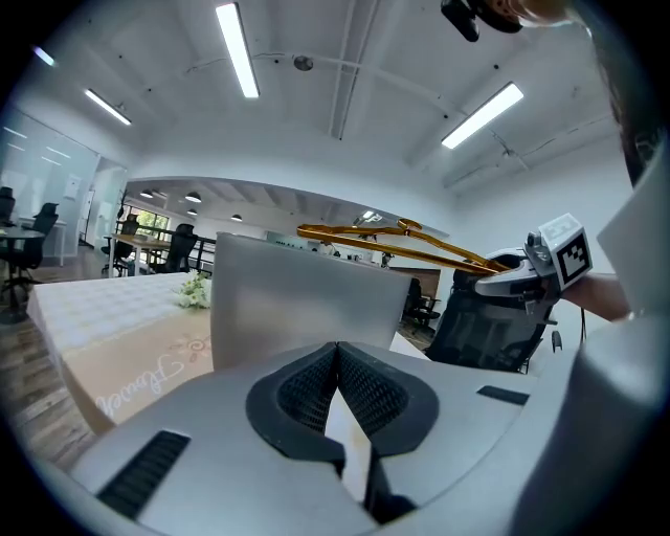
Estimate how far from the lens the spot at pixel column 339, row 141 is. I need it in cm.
Looking through the camera, the spot at pixel column 339, row 141 is about 273.5 cm away.
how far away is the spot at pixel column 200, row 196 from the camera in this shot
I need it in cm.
The range from the camera to the spot at pixel column 200, row 196 is 414.5 cm.
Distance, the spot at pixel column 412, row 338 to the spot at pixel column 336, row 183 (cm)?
The estimated distance from the spot at pixel column 336, row 183 to the spot at pixel column 412, row 338 is 336.4 cm.
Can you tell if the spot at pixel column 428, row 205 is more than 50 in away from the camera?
yes
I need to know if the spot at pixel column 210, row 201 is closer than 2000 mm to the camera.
no
